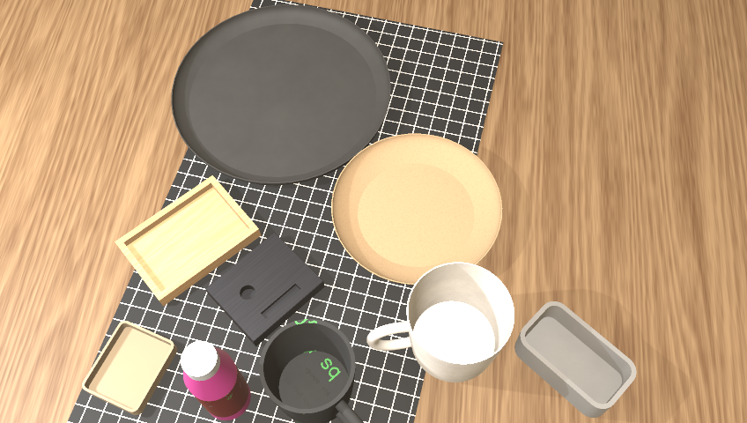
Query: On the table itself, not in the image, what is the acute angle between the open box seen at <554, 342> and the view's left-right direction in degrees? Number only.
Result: 45
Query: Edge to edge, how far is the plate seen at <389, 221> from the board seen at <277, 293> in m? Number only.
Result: 0.038
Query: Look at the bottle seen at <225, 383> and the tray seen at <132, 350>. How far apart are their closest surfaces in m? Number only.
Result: 0.046
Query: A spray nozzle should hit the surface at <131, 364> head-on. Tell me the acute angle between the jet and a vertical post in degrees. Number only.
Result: 0
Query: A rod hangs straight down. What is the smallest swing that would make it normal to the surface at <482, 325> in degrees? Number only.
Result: 0
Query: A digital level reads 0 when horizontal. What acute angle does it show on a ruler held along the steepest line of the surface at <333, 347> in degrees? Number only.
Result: 85
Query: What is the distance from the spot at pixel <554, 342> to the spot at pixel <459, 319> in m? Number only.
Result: 0.096
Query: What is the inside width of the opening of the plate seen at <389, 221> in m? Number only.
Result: 0.179
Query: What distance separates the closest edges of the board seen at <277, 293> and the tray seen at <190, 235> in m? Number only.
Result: 0.014
